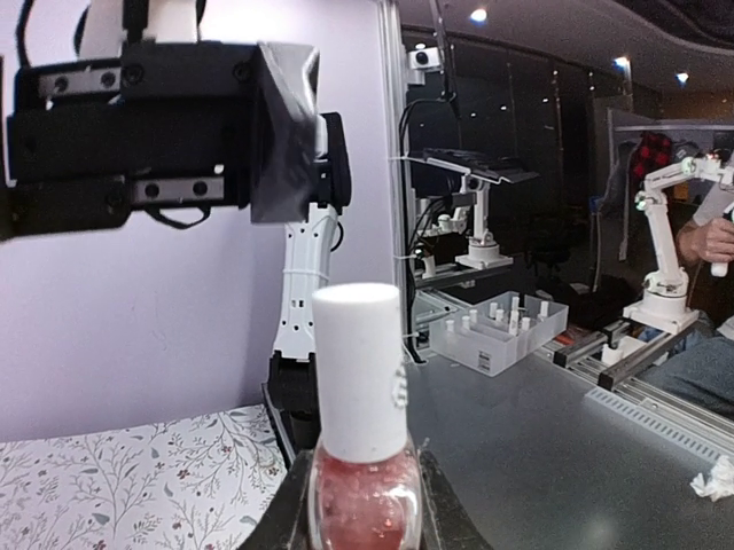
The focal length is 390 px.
(1) So how far away from us is the spot at column 372, row 257 in this picture?
[A] 141.9cm [B] 279.6cm [C] 72.0cm
Solution: C
(2) Tell me by how much the spot at column 71, row 25 is farther from the camera than the spot at column 60, row 73.
[A] 32.0cm [B] 49.8cm
Solution: A
(3) Which object, the spot at column 427, row 118 or the spot at column 162, row 471, has more distance to the camera?
[A] the spot at column 162, row 471 [B] the spot at column 427, row 118
Solution: B
(4) Straight-line distance, the spot at column 356, row 516 to the spot at column 162, row 471?
[A] 53.2cm [B] 30.5cm
Solution: A
(5) So which is further, the spot at column 356, row 516 or the spot at column 379, row 48?
[A] the spot at column 356, row 516 [B] the spot at column 379, row 48
Solution: B
(6) I need the actual distance from the spot at column 427, row 118 to the spot at column 372, row 257, not the on-screen one.
[A] 64.2cm [B] 97.7cm [C] 42.2cm [D] 27.7cm
Solution: D
